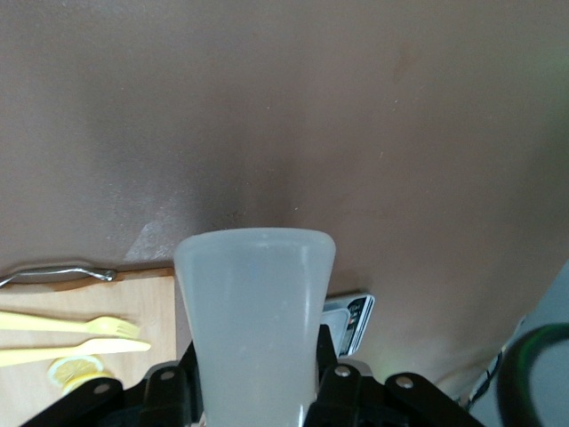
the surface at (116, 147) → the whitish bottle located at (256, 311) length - 25.2 cm
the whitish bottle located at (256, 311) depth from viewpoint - 13.6 cm
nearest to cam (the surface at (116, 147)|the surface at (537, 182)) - The surface at (116, 147)
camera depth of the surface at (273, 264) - 13.7 cm
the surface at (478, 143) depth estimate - 47.1 cm
